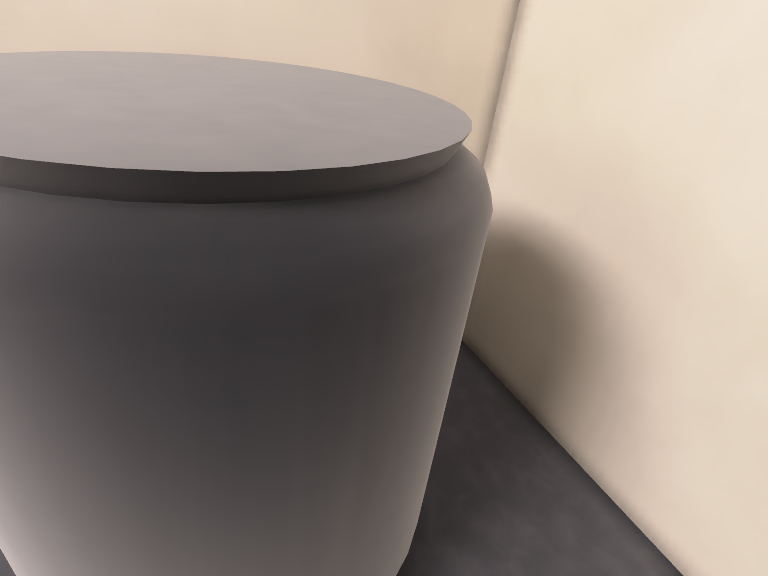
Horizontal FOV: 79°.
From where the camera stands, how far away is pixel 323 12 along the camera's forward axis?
0.673 meters

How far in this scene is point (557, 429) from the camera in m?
0.860

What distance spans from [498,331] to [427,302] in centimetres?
70.8

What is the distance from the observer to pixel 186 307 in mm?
221

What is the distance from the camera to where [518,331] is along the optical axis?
91.8cm

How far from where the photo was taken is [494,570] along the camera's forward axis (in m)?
0.650

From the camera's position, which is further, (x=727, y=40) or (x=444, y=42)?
(x=444, y=42)

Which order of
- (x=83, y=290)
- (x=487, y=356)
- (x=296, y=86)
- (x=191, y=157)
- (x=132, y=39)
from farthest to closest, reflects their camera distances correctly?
(x=487, y=356) → (x=132, y=39) → (x=296, y=86) → (x=191, y=157) → (x=83, y=290)

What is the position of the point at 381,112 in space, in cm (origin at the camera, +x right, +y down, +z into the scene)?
(-0.2, -14.4, 38.2)

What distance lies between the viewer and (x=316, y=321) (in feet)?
0.821

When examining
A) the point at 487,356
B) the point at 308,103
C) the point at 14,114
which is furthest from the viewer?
the point at 487,356

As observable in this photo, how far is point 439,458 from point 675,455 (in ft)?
1.158

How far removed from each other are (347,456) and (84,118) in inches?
10.66

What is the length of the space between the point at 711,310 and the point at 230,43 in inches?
28.59

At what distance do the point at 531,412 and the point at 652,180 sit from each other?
1.613 feet

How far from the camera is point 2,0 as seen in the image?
0.525m

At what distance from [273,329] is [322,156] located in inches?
3.89

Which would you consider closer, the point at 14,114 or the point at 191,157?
the point at 191,157

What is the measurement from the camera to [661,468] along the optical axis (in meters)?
0.679

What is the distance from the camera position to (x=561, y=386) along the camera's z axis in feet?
2.739

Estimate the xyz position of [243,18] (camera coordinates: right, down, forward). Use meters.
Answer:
(-0.192, -0.368, 0.634)

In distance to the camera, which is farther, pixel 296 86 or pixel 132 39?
pixel 132 39

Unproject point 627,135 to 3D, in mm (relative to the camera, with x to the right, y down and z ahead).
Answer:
(342, -214, 652)
